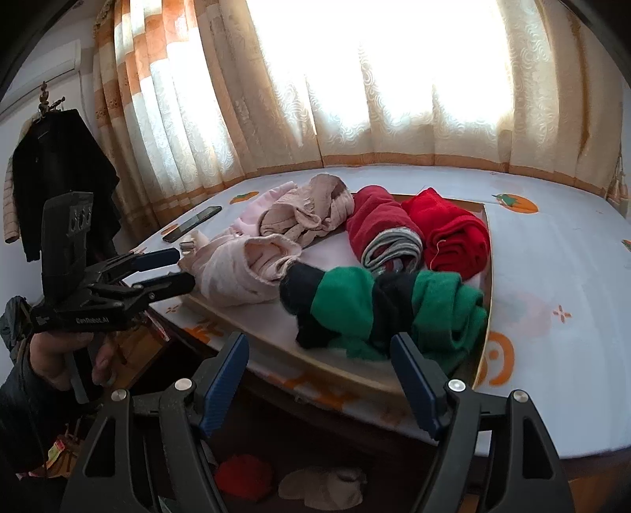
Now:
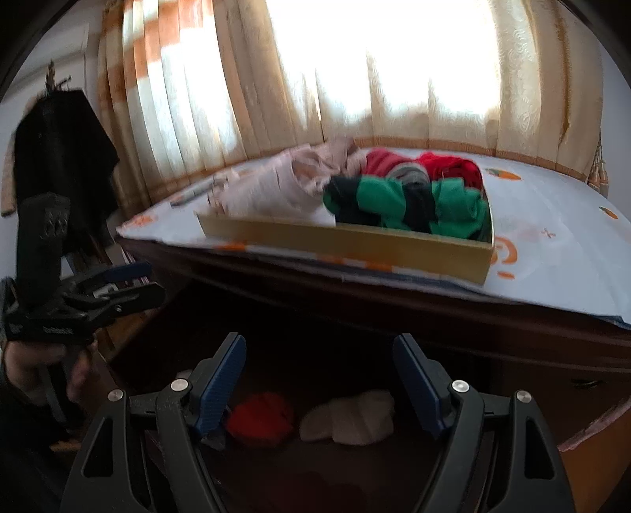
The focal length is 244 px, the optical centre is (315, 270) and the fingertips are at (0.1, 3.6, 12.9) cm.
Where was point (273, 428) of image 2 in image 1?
[251, 488]
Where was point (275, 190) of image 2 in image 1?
[231, 277]
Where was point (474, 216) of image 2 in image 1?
[460, 346]
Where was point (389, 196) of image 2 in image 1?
[352, 310]
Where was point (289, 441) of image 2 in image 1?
[268, 498]
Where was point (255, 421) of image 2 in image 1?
[237, 479]
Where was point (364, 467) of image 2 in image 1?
out of view
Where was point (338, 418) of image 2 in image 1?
[309, 487]
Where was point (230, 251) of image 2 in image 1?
[195, 337]
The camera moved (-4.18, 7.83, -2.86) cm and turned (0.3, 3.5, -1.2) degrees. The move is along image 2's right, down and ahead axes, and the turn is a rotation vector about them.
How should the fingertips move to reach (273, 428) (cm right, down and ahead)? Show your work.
Match in image 1: (251, 488)
Lens distortion: too large to triangulate
Depth by eye ≈ 19.4 cm
Right of the camera ≈ -4.1 cm
Down from the camera ≈ 15.0 cm
From the fingertips = (right, down, depth) - fingertips = (-4.1, 15.0, 19.4) - (0.1, 3.6, 12.9) = (-4.2, 11.4, 6.5) cm
Would closing now pinch that exact spot? no
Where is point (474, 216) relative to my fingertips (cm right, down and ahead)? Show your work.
Match in image 1: (460, 346)
Lens distortion: too large to triangulate
Depth by eye ≈ 13.9 cm
Right of the camera ≈ 11.0 cm
Down from the camera ≈ -3.8 cm
From the fingertips = (right, down, depth) - fingertips = (11.0, -3.8, 13.9) - (0.1, 3.6, 12.9) = (10.9, -7.4, 1.0) cm
Would closing now pinch that exact spot? no
